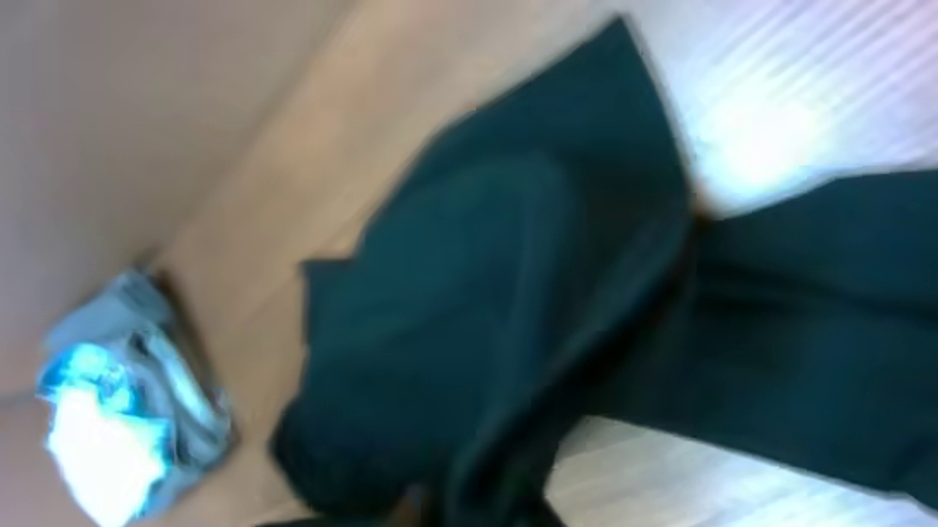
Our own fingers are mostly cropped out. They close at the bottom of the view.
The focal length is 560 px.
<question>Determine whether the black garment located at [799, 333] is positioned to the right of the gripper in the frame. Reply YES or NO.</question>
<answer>YES.</answer>
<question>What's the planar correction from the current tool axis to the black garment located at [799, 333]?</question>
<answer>209 mm right and 92 mm down.</answer>
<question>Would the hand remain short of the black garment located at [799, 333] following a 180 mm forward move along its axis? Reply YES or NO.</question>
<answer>YES.</answer>
